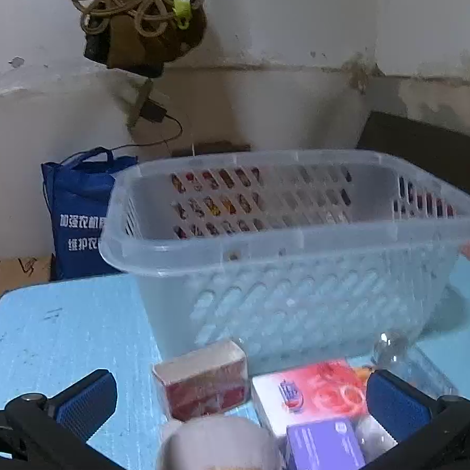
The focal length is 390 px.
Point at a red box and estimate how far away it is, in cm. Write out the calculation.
Position in the image: (204, 379)
Edges: (160, 398), (247, 368)
Apparent size = √((247 - 160)² + (398 - 368)²) = 92 px
Real size ≈ 6.0 cm
Depth = focal length × real size / apparent size = 390 × 6.0 / 92 = 25.4 cm
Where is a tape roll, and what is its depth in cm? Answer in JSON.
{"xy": [220, 447], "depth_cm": 18.4}
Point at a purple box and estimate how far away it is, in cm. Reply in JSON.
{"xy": [324, 447], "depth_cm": 20.1}
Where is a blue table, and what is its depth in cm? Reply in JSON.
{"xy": [57, 332], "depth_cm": 34.6}
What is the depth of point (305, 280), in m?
0.241
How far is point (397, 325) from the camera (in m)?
0.302
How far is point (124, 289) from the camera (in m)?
0.406
